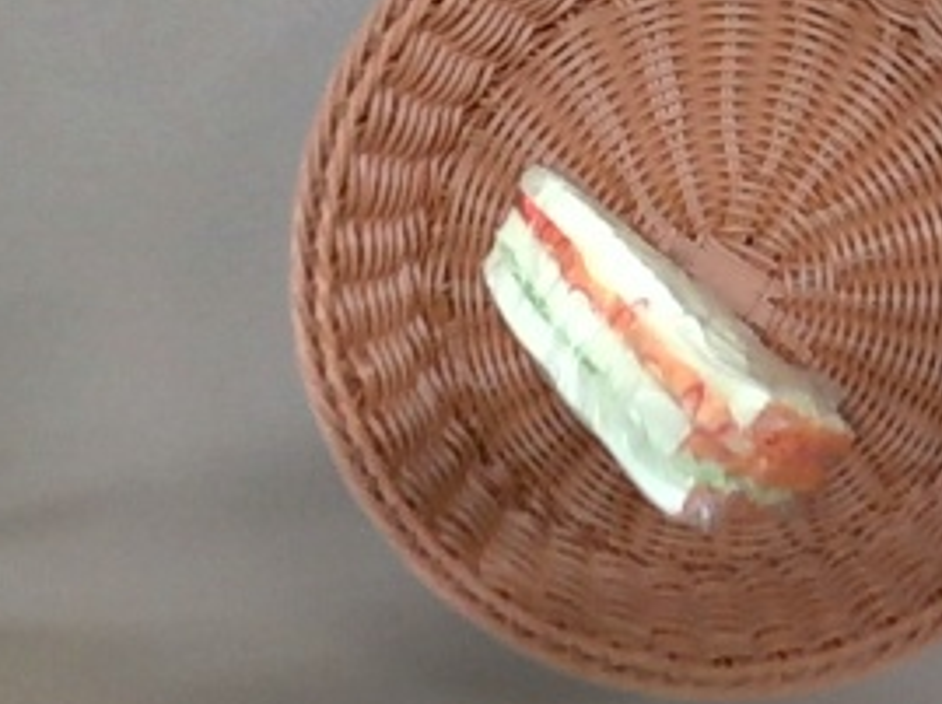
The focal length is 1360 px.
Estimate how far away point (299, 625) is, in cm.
56.0
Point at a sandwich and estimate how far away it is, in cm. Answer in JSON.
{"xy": [656, 352], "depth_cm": 41.6}
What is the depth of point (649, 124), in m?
0.487
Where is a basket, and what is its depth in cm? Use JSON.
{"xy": [922, 113], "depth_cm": 48.1}
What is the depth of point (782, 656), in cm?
50.4
